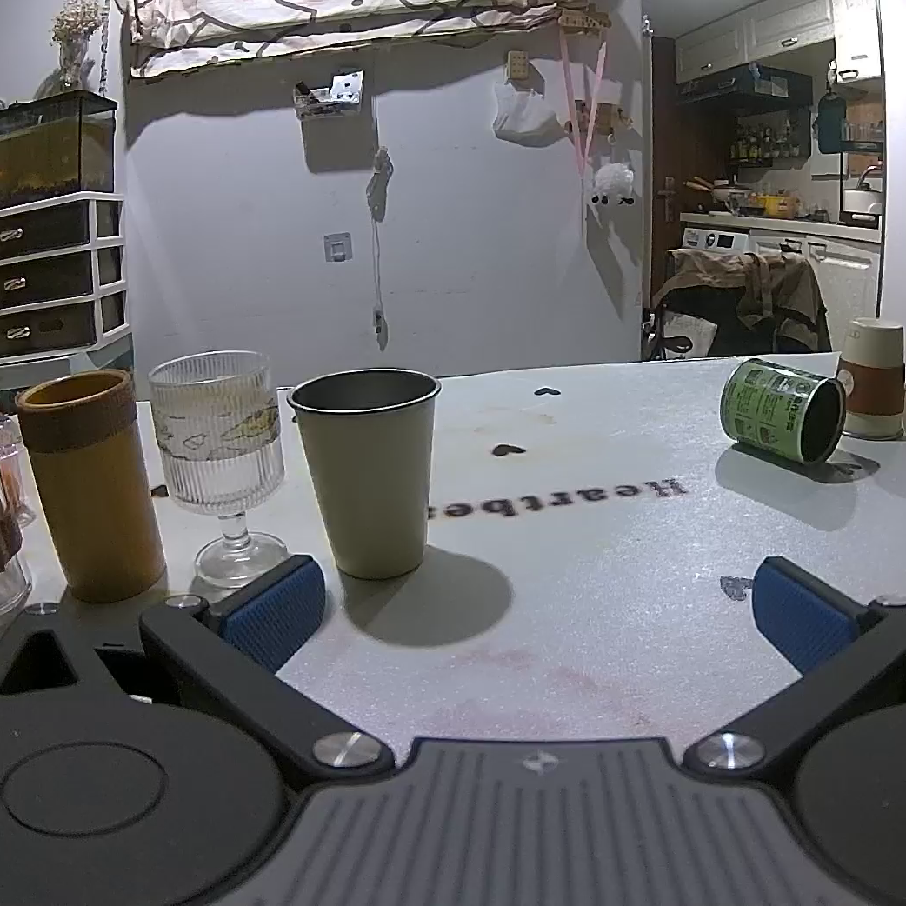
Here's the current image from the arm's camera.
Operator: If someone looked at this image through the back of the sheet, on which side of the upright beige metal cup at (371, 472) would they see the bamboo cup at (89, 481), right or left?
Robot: right
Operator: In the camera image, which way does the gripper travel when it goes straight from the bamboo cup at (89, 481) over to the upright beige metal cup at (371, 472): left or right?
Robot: right
